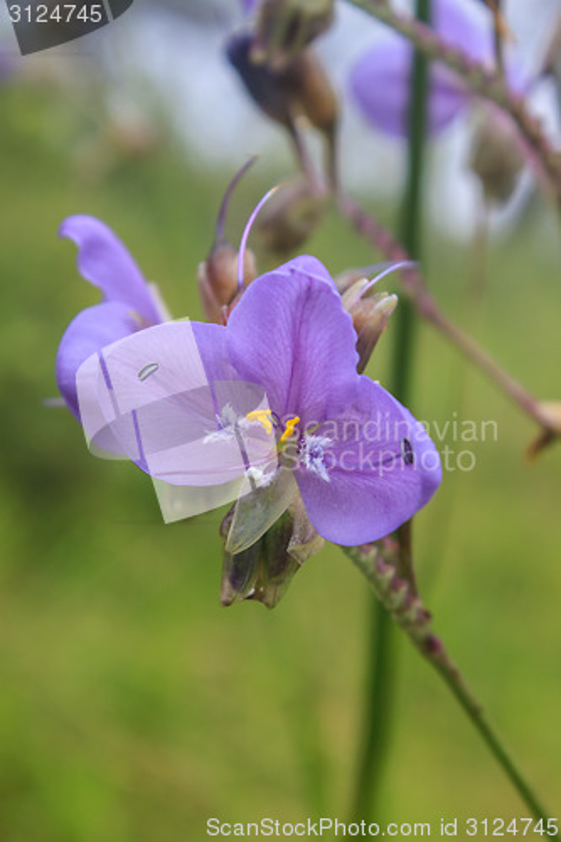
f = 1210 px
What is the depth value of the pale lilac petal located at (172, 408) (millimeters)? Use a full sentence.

The distance from the camera to the pale lilac petal located at (172, 408) is 105 mm.

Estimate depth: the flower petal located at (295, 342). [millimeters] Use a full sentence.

Measured from the camera, the flower petal located at (295, 342) is 100 mm away.

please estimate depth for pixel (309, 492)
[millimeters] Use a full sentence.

Measured from the camera, pixel (309, 492) is 103 mm away.

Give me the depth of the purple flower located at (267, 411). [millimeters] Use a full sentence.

The purple flower located at (267, 411) sits 103 mm from the camera.

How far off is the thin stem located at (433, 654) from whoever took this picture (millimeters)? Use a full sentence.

The distance between the lens and the thin stem located at (433, 654) is 107 mm.

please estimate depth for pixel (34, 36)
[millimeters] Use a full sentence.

Pixel (34, 36) sits 135 mm from the camera.

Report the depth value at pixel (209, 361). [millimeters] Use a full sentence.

The depth of pixel (209, 361) is 101 mm.

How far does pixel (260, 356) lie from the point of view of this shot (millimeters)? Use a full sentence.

Along the camera's viewing axis, pixel (260, 356) is 100 mm out.

